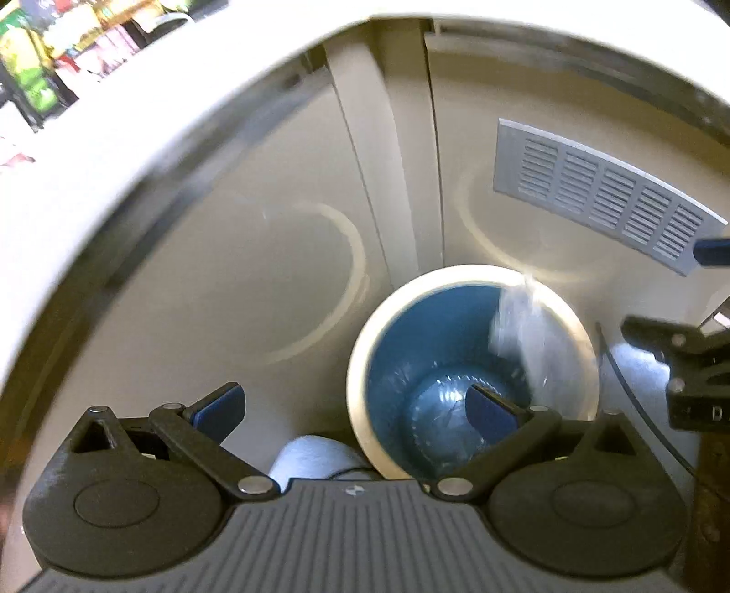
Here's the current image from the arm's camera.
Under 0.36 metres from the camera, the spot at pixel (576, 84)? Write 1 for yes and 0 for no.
1
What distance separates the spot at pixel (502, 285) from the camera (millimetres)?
382 millimetres
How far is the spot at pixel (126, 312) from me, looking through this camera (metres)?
0.152 metres
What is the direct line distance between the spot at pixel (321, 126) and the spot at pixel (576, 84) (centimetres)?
19.2 centimetres
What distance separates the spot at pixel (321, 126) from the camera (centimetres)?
22.2 centimetres
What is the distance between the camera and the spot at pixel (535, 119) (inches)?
8.6 inches
